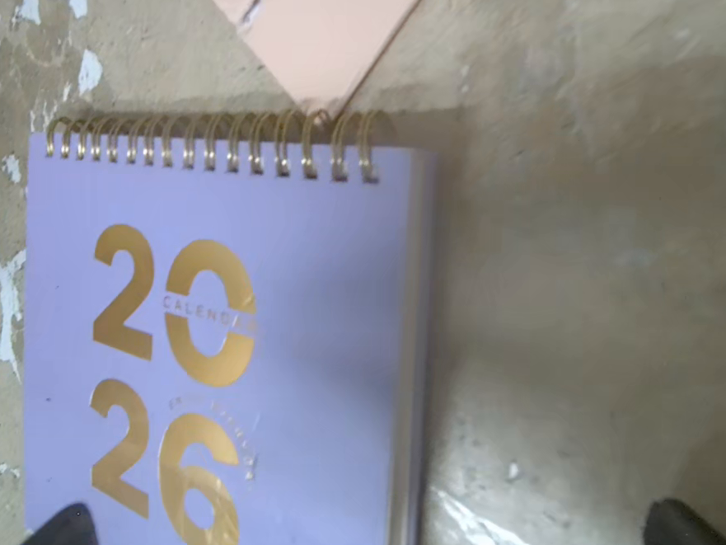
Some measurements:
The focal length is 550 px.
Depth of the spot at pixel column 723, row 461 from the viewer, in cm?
It's about 10.1 centimetres away.
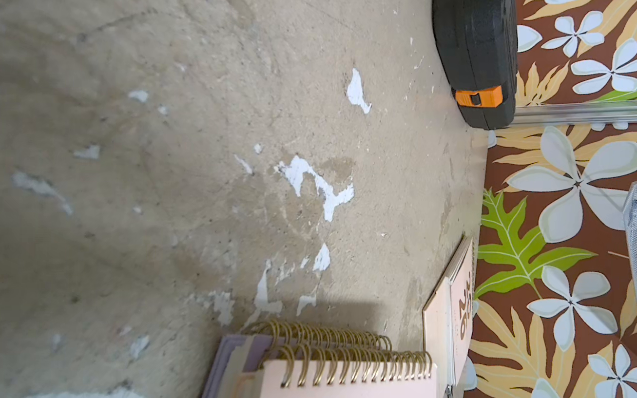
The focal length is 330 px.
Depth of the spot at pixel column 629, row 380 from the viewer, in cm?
It's about 46.8 centimetres away.
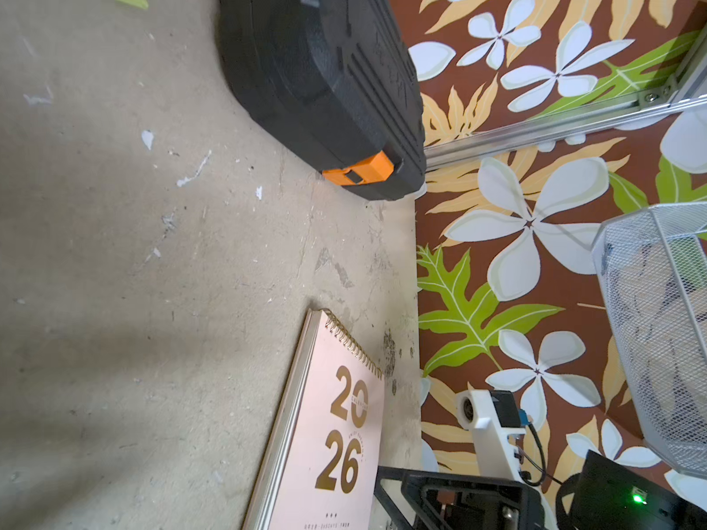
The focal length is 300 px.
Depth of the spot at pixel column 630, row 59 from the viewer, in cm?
It's about 44.1 centimetres away.
